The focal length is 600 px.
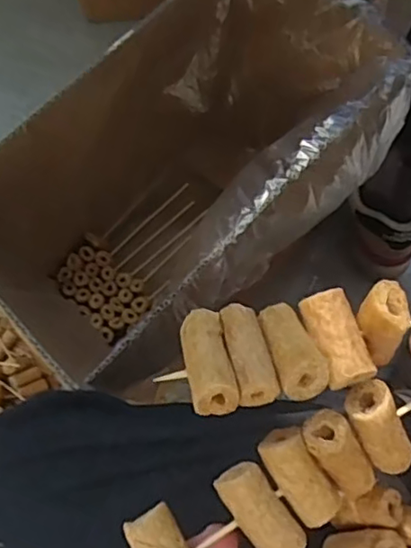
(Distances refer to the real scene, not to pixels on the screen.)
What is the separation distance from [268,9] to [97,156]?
8.86 inches

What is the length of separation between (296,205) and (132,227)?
1.085ft

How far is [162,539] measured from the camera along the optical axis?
0.24 m

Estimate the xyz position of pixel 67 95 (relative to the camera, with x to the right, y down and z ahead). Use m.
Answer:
(-0.116, -0.150, 0.493)

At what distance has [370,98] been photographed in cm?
48.6

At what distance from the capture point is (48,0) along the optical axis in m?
0.90

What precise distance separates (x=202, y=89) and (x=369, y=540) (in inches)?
17.98

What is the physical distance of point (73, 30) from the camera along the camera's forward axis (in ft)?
2.91

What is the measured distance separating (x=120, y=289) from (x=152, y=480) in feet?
1.24

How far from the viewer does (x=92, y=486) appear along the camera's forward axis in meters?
0.35

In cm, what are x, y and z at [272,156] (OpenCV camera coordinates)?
(5.5, -9.7, 49.0)

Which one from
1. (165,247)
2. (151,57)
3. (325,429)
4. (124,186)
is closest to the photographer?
(325,429)

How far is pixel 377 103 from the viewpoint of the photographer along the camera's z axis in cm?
47.9

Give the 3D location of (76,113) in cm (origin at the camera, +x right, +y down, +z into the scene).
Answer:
(-11.4, -14.3, 52.3)

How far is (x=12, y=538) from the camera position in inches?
13.42

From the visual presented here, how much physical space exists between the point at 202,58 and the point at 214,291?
0.26m

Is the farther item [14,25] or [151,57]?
[14,25]

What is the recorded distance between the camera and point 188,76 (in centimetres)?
60.4

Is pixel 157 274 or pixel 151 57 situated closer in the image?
pixel 151 57

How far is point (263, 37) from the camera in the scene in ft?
1.92

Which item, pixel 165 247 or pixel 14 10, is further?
pixel 14 10

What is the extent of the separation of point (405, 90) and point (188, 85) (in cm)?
22.2

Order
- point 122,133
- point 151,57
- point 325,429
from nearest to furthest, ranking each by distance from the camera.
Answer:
point 325,429, point 151,57, point 122,133
